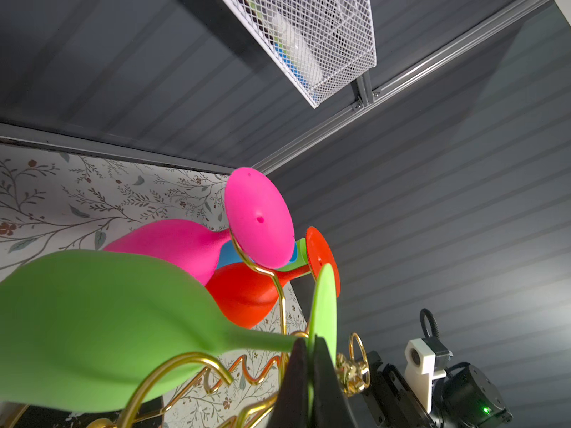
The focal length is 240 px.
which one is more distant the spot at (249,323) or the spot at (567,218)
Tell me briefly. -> The spot at (567,218), by depth.
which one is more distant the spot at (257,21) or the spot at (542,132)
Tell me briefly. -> The spot at (542,132), by depth.
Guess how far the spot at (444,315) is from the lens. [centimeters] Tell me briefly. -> It's about 65.6 centimeters away.
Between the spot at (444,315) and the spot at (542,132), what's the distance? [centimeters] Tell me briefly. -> That's roughly 51.5 centimeters.
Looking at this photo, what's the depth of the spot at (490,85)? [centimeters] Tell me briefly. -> Approximately 58.7 centimeters.
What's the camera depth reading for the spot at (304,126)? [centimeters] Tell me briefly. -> 74.2 centimeters from the camera.
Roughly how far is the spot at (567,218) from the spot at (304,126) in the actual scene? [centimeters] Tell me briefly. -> Close to 72.4 centimeters.
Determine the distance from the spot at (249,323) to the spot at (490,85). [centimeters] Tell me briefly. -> The distance is about 79.5 centimeters.
